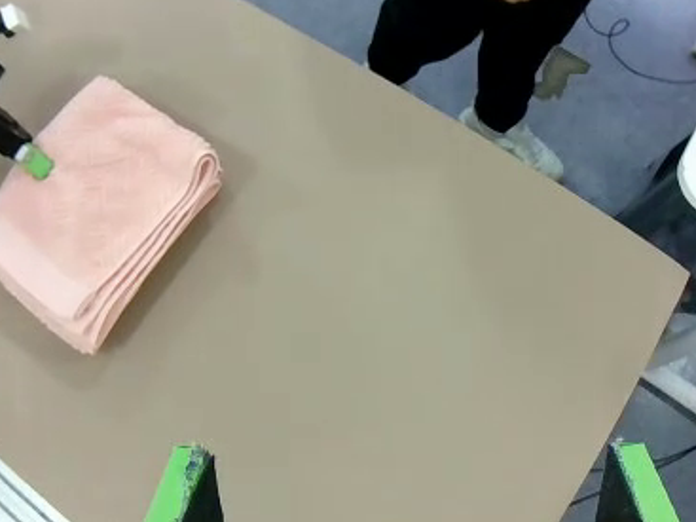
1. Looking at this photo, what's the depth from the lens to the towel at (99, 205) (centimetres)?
67cm
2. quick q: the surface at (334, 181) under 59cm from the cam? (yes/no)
no
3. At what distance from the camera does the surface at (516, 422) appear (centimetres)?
66cm
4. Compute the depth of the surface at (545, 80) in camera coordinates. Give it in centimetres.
180cm
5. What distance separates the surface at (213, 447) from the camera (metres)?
0.66m
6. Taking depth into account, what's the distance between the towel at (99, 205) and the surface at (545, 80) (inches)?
57in
